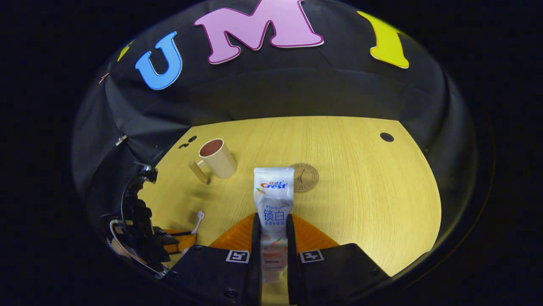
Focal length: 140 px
Compute the depth of the point at x=363, y=110 in camera coordinates.
42.9 centimetres

What distance is the point at x=207, y=140 from the camera at?
57.1 centimetres

From where this photo was taken, how far away is the point at x=337, y=120?
50.7 centimetres

Tell me which of the point at x=201, y=205 and the point at x=209, y=101 is more distant from the lens.
The point at x=209, y=101

Checking: how far is the point at x=218, y=119 from my camera right now?
62.7 centimetres

Please report the distance between the lens and the point at x=285, y=159.
40.6 centimetres

